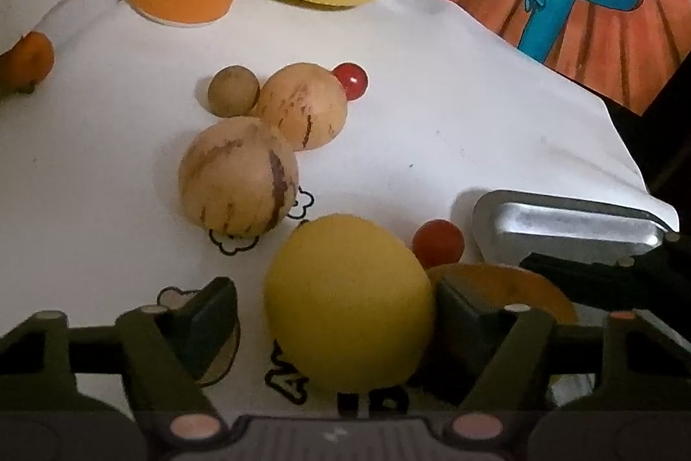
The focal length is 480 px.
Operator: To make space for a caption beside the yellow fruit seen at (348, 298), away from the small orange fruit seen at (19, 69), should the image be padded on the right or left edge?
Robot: right
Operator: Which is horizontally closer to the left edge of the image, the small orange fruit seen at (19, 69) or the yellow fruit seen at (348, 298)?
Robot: the small orange fruit
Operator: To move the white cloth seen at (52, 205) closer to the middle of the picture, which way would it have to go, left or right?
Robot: right
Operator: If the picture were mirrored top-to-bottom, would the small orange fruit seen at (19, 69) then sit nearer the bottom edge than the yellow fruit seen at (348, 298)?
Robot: yes
